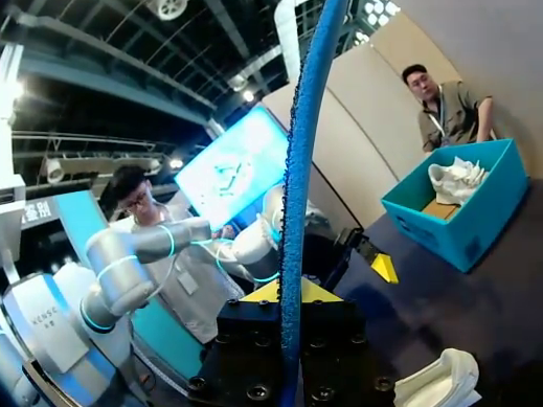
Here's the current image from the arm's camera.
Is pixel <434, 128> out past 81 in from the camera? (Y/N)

N

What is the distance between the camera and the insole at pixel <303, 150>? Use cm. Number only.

6.5

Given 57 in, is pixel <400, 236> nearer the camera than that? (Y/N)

Y

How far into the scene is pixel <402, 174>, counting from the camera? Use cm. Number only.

198.6

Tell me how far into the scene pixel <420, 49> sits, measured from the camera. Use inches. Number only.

52.2

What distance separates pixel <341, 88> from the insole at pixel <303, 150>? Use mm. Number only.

2302

